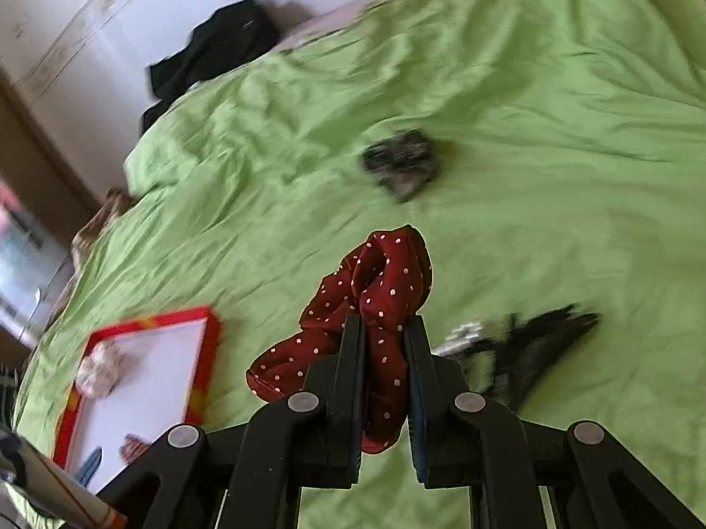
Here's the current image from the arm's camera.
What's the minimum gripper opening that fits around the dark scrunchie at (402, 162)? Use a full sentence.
The span of the dark scrunchie at (402, 162) from edge to edge is 8.5 centimetres.
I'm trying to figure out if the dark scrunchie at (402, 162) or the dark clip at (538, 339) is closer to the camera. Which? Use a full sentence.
Out of the dark scrunchie at (402, 162) and the dark clip at (538, 339), closest to the camera is the dark clip.
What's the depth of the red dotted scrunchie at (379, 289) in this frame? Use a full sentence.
The camera's distance to the red dotted scrunchie at (379, 289) comes out to 12.2 centimetres.
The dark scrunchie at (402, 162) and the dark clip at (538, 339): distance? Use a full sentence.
The estimated distance from the dark clip at (538, 339) to the dark scrunchie at (402, 162) is 27.0 centimetres.
